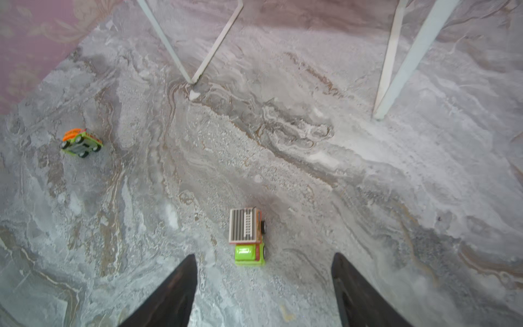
I'm aiming for the brown-green truck at column 247, row 238: left or right from here?
1) right
2) left
2)
I'm aiming for the orange-green truck at column 81, row 143: left or right from here?
1) right
2) left
2)
How far ahead of the fingertips, in the direction they point, is the brown-green truck at column 247, row 238?
1) 59 mm
2) 87 mm
1)
So how far away from us is the orange-green truck at column 81, row 143 in this picture?
1) 125 mm
2) 1261 mm
3) 584 mm
4) 270 mm
4)
